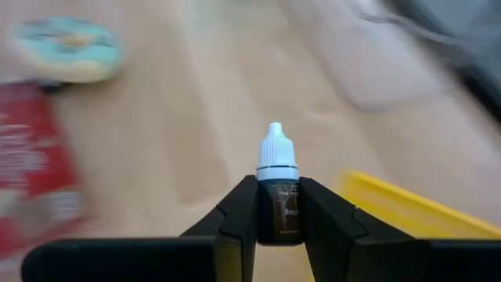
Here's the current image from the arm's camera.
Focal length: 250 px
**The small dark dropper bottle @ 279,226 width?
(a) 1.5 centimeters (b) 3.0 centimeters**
(a)

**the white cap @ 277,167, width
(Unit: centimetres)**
1.4 centimeters.

